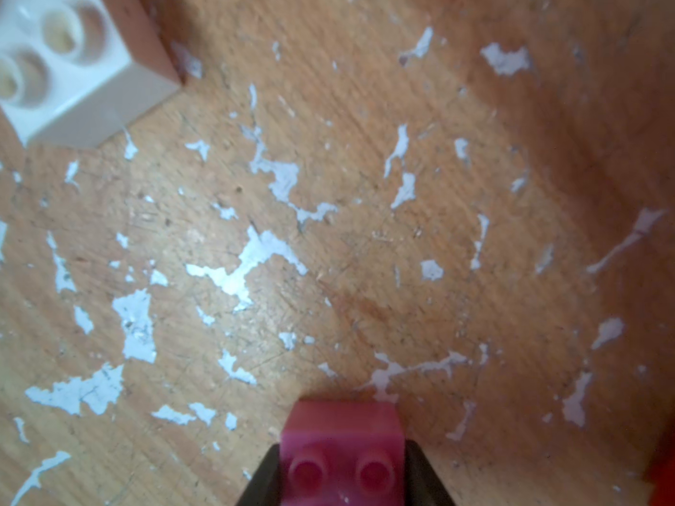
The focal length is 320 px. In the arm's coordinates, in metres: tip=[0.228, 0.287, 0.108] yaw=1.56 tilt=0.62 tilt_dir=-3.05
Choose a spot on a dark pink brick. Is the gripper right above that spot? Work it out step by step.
Dark pink brick: at (343, 483)
Where the gripper would land: (345, 459)
Offset right in the picture ≈ 0.000 m
Offset up in the picture ≈ -0.002 m
Picture right, in the arm's axes = (cos(yaw), sin(yaw)) = (cos(1.56), sin(1.56)) = (0.011, 1.000)
Picture up, in the arm's axes = (-sin(yaw), cos(yaw)) = (-1.000, 0.011)
Move = offset right * picture right + offset up * picture up = 0.000 * (0.011, 1.000) + (-0.002) * (-1.000, 0.011) = (0.002, 0.000) m
Goal = tip + move = (0.228, 0.287) + (0.002, 0.000) = (0.230, 0.287) m
Length of the move = sqrt(0.002^2 + 0.000^2) = 0.002 m
Lined up (within 0.02 m)? 0.002 < 0.02, so yes
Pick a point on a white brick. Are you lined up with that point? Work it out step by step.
White brick: at (61, 70)
Where the gripper would land: (345, 459)
Offset right in the picture ≈ -0.064 m
Offset up in the picture ≈ 0.089 m
Picture right, in the arm's axes = (cos(yaw), sin(yaw)) = (cos(1.56), sin(1.56)) = (0.011, 1.000)
Picture up, in the arm's axes = (-sin(yaw), cos(yaw)) = (-1.000, 0.011)
Move = offset right * picture right + offset up * picture up = -0.064 * (0.011, 1.000) + 0.089 * (-1.000, 0.011) = (-0.090, -0.063) m
Goal = tip + move = (0.228, 0.287) + (-0.090, -0.063) = (0.138, 0.224) m
Length of the move = sqrt((-0.090)^2 + (-0.063)^2) = 0.110 m
Lined up (within 0.02 m)? 0.110 >= 0.02, so no
